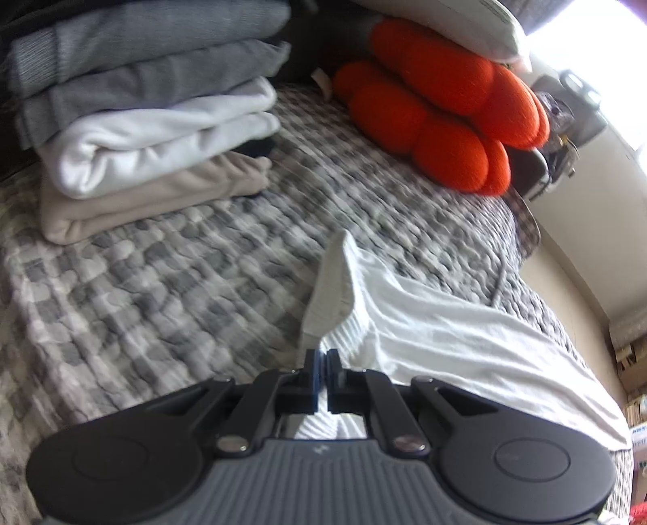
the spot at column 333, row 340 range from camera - 16.3cm
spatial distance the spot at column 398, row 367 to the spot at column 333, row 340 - 4.9cm
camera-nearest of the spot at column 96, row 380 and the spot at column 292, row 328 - the spot at column 96, row 380
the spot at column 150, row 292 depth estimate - 17.0cm
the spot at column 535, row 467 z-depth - 4.6cm
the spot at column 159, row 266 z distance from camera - 18.4cm
